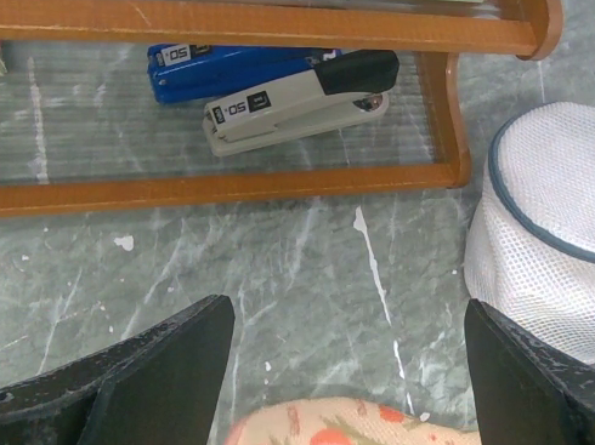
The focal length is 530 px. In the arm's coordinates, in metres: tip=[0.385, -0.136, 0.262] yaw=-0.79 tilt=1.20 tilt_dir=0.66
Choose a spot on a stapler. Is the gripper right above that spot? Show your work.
Stapler: at (326, 98)
Spot straight below the gripper: (259, 367)
Error right in the picture: about 0.029 m
Error up in the picture: about 0.188 m
Picture right, in the arm's axes = (cos(yaw), sin(yaw)) = (cos(-0.79), sin(-0.79)) = (0.704, -0.710)
Picture up, in the arm's axes = (-sin(yaw), cos(yaw)) = (0.710, 0.704)
Move = error right * picture right + error up * picture up = 0.029 * (0.704, -0.710) + 0.188 * (0.710, 0.704) = (0.154, 0.112) m
Target = tip + move = (0.385, -0.136) + (0.154, 0.112) = (0.539, -0.024) m
Length of the move = sqrt(0.154^2 + 0.112^2) = 0.190 m
Lined up (within 0.02 m)? 0.190 >= 0.02, so no
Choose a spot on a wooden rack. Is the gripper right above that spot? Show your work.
Wooden rack: at (515, 24)
Spot straight below the gripper: (259, 367)
Error right in the picture: about 0.127 m
Error up in the picture: about 0.201 m
Picture right, in the arm's axes = (cos(yaw), sin(yaw)) = (cos(-0.79), sin(-0.79)) = (0.704, -0.710)
Picture up, in the arm's axes = (-sin(yaw), cos(yaw)) = (0.710, 0.704)
Move = error right * picture right + error up * picture up = 0.127 * (0.704, -0.710) + 0.201 * (0.710, 0.704) = (0.232, 0.051) m
Target = tip + move = (0.385, -0.136) + (0.232, 0.051) = (0.617, -0.085) m
Length of the move = sqrt(0.232^2 + 0.051^2) = 0.238 m
Lined up (within 0.02 m)? 0.238 >= 0.02, so no
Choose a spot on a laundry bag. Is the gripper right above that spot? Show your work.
Laundry bag: at (590, 238)
Spot straight below the gripper: (259, 367)
Error right in the picture: about 0.190 m
Error up in the picture: about 0.077 m
Picture right, in the arm's axes = (cos(yaw), sin(yaw)) = (cos(-0.79), sin(-0.79)) = (0.704, -0.710)
Picture up, in the arm's axes = (-sin(yaw), cos(yaw)) = (0.710, 0.704)
Move = error right * picture right + error up * picture up = 0.190 * (0.704, -0.710) + 0.077 * (0.710, 0.704) = (0.188, -0.081) m
Target = tip + move = (0.385, -0.136) + (0.188, -0.081) = (0.573, -0.217) m
Length of the move = sqrt(0.188^2 + (-0.081)^2) = 0.205 m
Lined up (within 0.02 m)? 0.205 >= 0.02, so no
